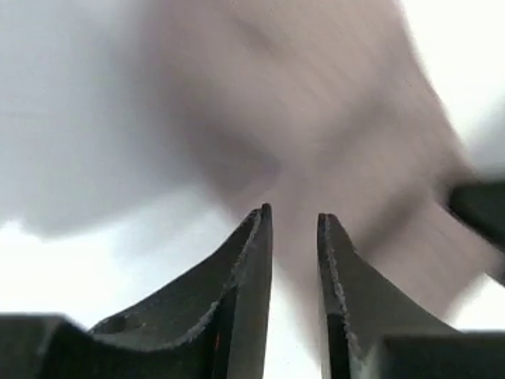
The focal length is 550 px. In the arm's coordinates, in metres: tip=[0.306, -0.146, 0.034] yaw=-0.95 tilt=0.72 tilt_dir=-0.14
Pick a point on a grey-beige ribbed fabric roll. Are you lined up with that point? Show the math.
Grey-beige ribbed fabric roll: at (307, 111)
Where the gripper would land if it went straight down: (254, 188)
Offset right in the image ~ 0.018 m
Offset up in the image ~ 0.022 m
Image right, in the arm's axes = (cos(yaw), sin(yaw)) = (cos(-0.95), sin(-0.95)) = (0.582, -0.813)
Image up, in the arm's axes = (-sin(yaw), cos(yaw)) = (0.813, 0.582)
Move = offset right * image right + offset up * image up = 0.018 * (0.582, -0.813) + 0.022 * (0.813, 0.582) = (0.028, -0.002) m
New position = tip + move = (0.306, -0.146) + (0.028, -0.002) = (0.334, -0.148) m
Distance to move = sqrt(0.028**2 + (-0.002)**2) = 0.028 m
Lined up (within 0.02 m)? 0.028 >= 0.02, so no
